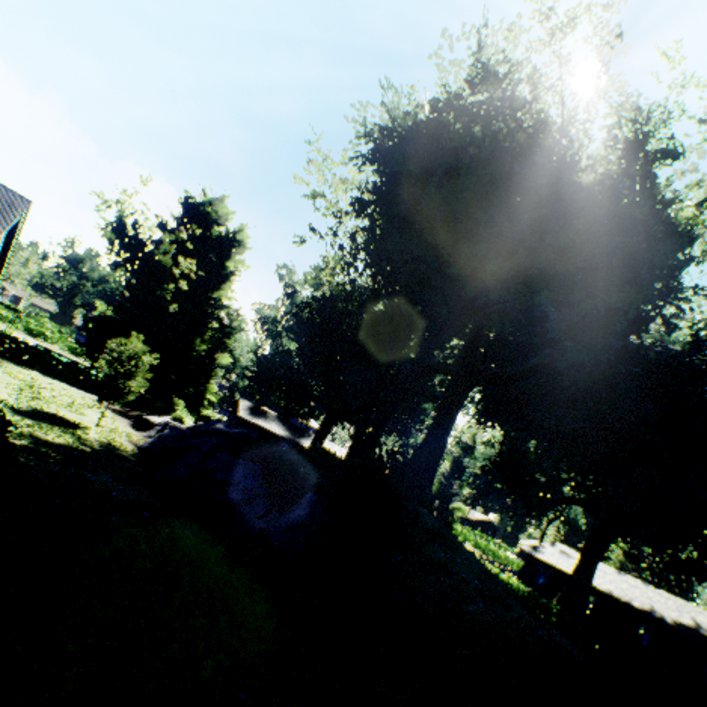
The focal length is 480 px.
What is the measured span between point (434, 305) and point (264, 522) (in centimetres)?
2123

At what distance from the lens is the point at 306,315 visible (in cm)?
6684

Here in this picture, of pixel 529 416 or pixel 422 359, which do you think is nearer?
pixel 422 359

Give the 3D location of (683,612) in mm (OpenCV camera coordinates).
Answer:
(27502, 21691, 39106)

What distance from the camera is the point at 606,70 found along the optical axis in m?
20.0

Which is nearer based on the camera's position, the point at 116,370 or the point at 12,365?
the point at 116,370

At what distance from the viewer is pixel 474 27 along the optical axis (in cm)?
3062

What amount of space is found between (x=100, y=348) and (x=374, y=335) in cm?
2846

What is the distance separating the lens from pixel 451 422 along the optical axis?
116 feet

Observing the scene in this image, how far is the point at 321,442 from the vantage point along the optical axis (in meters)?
63.6

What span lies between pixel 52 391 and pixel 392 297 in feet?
78.4

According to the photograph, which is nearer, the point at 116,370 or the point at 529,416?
the point at 116,370

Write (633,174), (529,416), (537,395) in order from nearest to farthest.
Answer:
(633,174) → (537,395) → (529,416)

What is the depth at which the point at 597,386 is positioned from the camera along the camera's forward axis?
30.5 metres

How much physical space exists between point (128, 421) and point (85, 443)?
12.3m

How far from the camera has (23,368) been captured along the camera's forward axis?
31.5 m

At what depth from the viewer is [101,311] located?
5135 centimetres

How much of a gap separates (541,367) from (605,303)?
5.91m

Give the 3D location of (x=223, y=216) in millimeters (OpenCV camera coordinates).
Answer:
(-14038, -14576, 53309)

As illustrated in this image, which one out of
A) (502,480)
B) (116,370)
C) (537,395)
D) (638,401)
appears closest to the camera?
(116,370)

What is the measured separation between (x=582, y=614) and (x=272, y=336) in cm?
4701

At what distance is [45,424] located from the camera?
1929 cm

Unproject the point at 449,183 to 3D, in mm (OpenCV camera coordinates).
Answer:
(3443, -6014, 18028)
